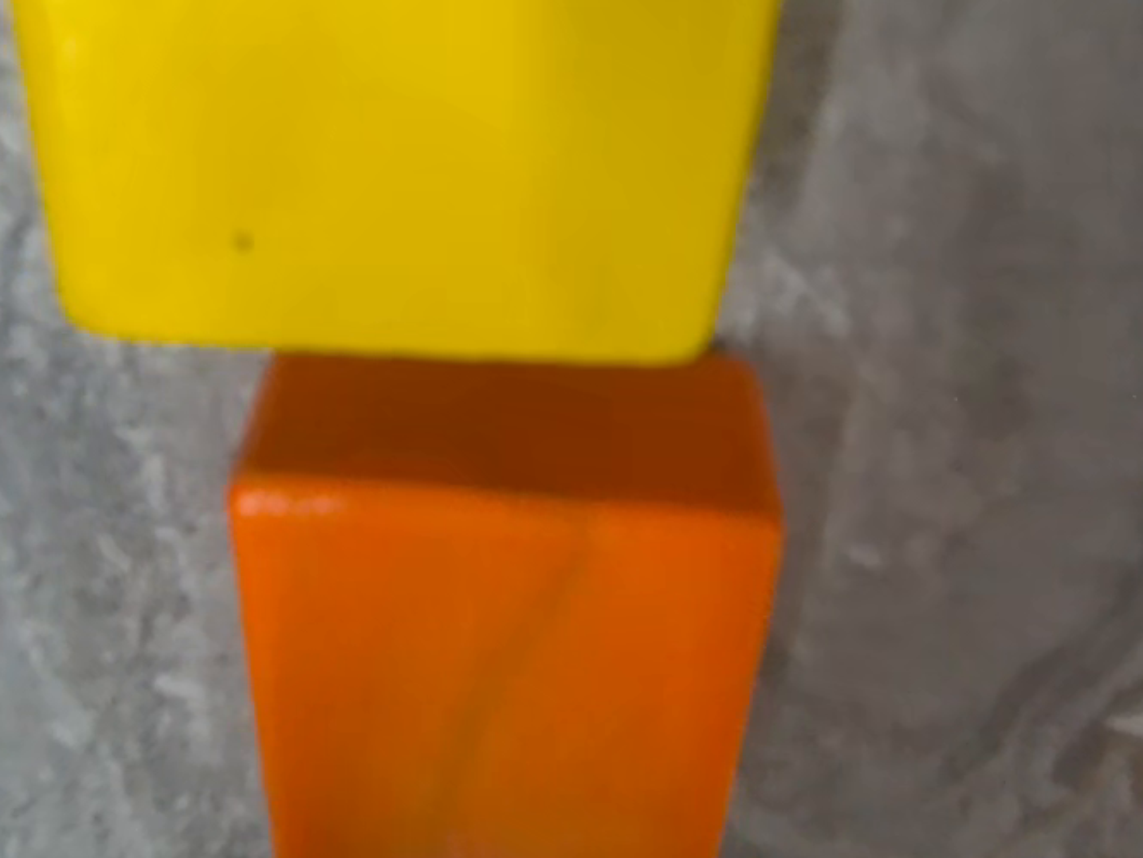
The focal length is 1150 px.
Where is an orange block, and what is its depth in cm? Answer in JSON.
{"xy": [506, 532], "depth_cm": 5.9}
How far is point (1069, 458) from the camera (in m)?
0.074
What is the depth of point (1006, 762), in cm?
9.1
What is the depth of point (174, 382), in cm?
7.2
